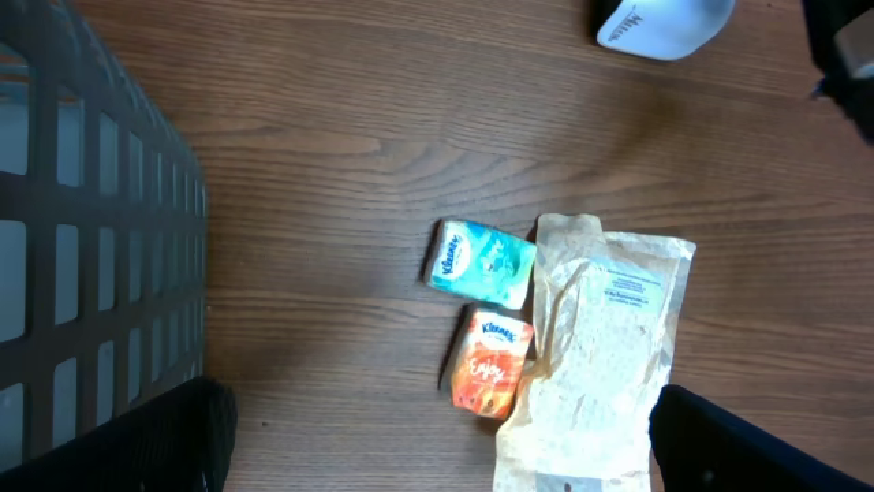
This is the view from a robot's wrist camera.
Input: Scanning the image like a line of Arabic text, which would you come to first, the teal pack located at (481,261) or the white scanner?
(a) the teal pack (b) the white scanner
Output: b
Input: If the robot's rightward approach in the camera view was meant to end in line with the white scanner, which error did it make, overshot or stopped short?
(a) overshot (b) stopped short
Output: b
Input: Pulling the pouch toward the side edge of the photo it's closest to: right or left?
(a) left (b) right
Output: b
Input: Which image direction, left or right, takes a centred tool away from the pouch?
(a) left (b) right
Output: a
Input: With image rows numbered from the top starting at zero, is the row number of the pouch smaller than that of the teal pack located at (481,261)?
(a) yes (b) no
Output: b
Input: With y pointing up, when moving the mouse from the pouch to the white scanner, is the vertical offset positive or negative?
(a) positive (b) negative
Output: a
